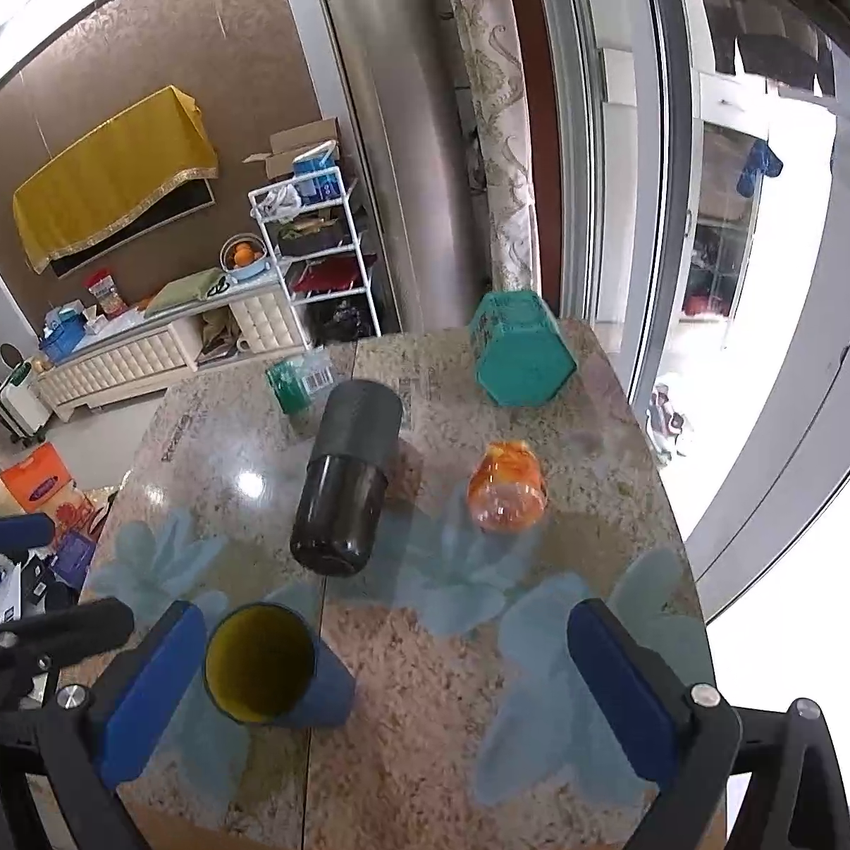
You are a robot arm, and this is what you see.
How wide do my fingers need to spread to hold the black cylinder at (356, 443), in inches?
2.7 inches.
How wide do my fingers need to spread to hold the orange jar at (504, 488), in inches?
2.4 inches.
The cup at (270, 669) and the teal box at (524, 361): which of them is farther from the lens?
The teal box.
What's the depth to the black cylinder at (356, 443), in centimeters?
36.9 centimeters.
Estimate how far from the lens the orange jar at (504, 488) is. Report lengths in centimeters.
32.7 centimeters.
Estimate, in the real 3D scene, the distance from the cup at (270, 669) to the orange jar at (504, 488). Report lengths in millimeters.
223 millimeters.
